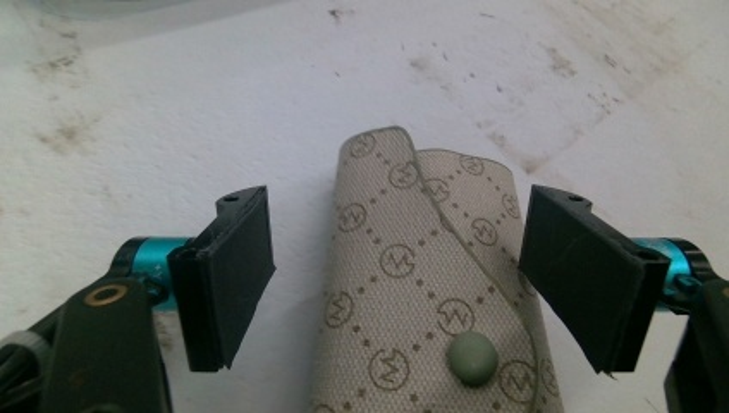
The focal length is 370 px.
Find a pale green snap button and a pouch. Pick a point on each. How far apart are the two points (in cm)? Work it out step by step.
Pale green snap button: pixel (471, 358), depth ≈ 8.8 cm
Pouch: pixel (413, 276), depth ≈ 10.0 cm
Gap in the image plane ≈ 2.1 cm
Depth gap = 10.0 − 8.8 = 1.2 cm
Distance = √(gap in the image plane² + depth gap²) = √(2.1² + 1.2²) = 2.4 cm
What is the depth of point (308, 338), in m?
0.110
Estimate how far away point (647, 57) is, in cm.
20.4
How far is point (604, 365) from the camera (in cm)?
7.2
